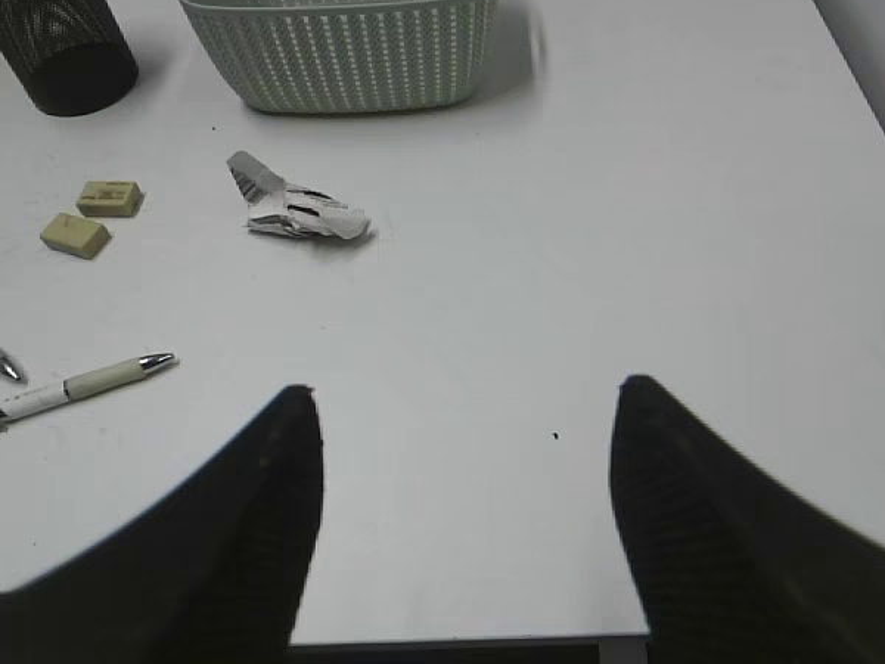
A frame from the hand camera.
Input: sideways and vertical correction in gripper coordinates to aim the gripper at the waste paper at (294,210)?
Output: 98 millimetres left; 67 millimetres down.
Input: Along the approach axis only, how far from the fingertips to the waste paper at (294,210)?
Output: 316 millimetres.
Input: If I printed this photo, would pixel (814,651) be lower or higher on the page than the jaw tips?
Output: Lower.
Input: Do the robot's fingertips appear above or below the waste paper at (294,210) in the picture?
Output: Below.
